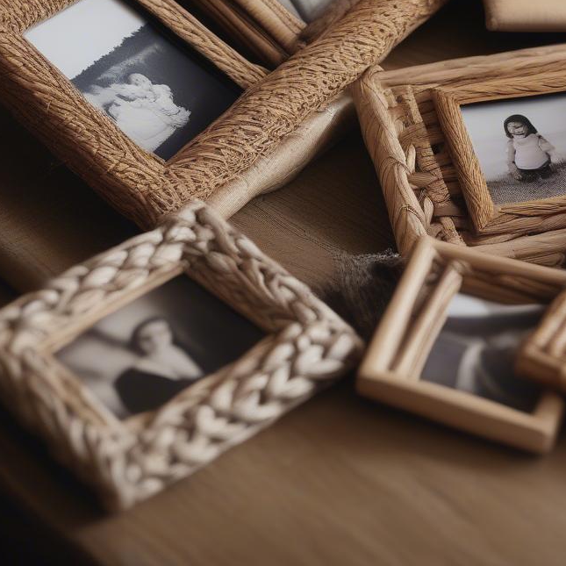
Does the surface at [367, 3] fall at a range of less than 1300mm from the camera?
yes
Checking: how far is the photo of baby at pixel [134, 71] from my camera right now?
about 802mm
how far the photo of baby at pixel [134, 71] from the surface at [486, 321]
about 226mm
